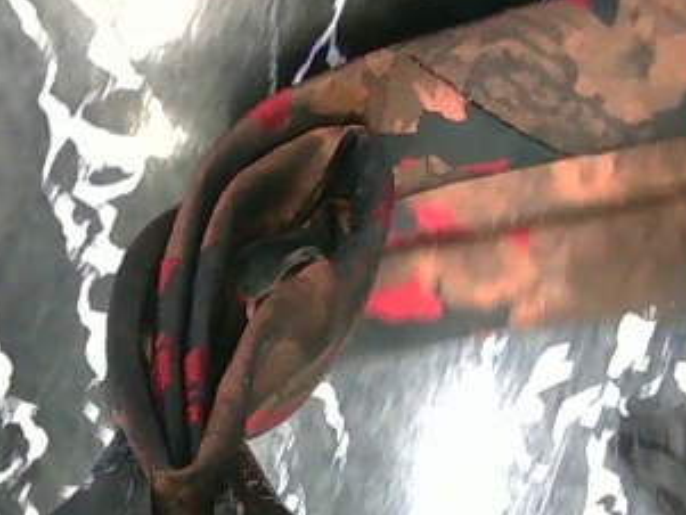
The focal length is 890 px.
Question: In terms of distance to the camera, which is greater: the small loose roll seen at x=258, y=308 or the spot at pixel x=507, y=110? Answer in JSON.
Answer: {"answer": "spot at pixel x=507, y=110"}

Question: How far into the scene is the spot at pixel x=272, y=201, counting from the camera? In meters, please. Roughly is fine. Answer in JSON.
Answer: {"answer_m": 0.15}

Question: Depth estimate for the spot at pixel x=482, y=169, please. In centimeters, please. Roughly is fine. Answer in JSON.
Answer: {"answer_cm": 17}

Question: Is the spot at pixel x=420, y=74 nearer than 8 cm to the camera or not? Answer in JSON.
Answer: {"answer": false}

